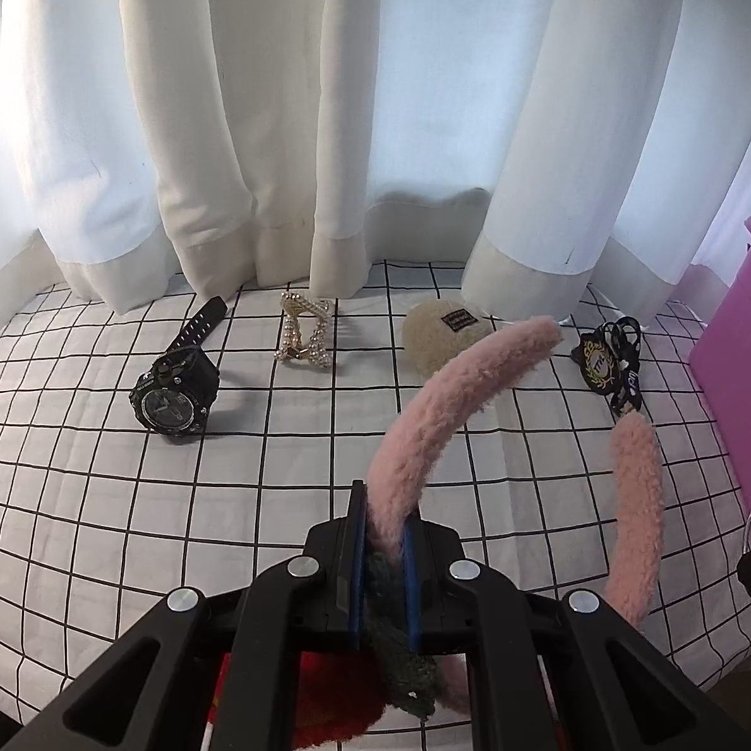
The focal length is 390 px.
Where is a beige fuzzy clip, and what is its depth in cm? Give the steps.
Position in the image: (441, 340)
Edges: (405, 354), (467, 309)
Size in pixels = √((467 − 405)² + (354 − 309)²) = 77 px
Physical size ≈ 5.8 cm
Distance = focal length × physical size / size in pixels = 390 × 5.8 / 77 = 29.4 cm
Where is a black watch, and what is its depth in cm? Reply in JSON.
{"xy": [175, 397], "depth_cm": 22.7}
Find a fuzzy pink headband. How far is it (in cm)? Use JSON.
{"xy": [434, 410], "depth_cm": 12.0}
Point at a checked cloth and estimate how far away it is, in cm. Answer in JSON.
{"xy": [68, 511], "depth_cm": 20.4}
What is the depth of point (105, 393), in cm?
26.5
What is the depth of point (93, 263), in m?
0.27
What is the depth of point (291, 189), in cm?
26.7
